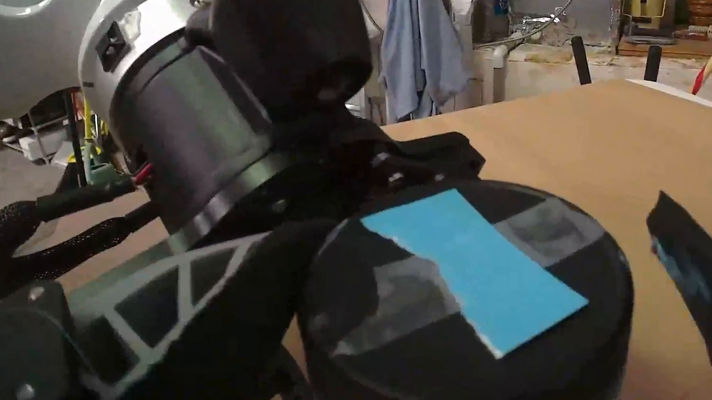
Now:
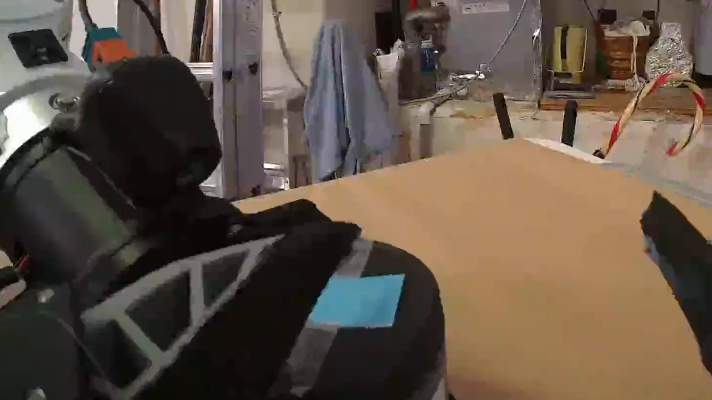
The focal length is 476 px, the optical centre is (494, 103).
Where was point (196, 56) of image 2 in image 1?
out of view
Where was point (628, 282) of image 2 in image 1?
out of view
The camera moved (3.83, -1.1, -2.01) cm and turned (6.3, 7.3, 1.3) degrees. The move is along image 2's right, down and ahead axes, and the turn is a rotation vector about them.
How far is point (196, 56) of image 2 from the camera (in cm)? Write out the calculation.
Match in image 1: out of view, so can't triangulate
Depth by eye ≈ 150.7 cm
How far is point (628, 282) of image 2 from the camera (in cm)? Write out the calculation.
Match in image 1: out of view, so can't triangulate
Depth by eye ≈ 26.2 cm
